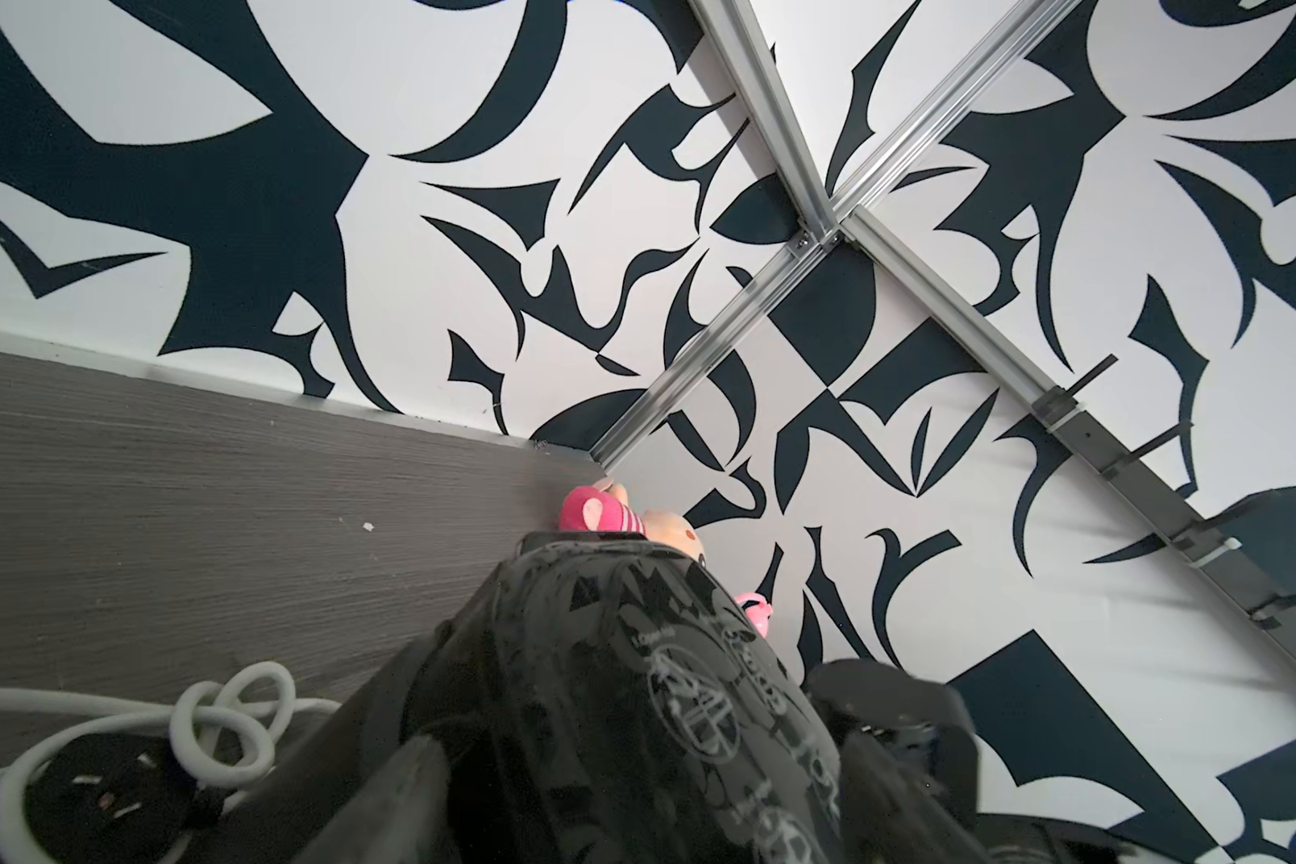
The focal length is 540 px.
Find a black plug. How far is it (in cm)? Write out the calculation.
Location: (111, 800)
Endpoints: (61, 749), (163, 854)
Span in the image = √((163 − 61)² + (854 − 749)²) = 146 px
True span ≈ 5.2 cm
Depth = focal length × true span / span in the image = 540 × 5.2 / 146 = 19.2 cm
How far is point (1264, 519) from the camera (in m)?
0.493
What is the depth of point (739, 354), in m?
0.763
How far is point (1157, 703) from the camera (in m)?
0.518
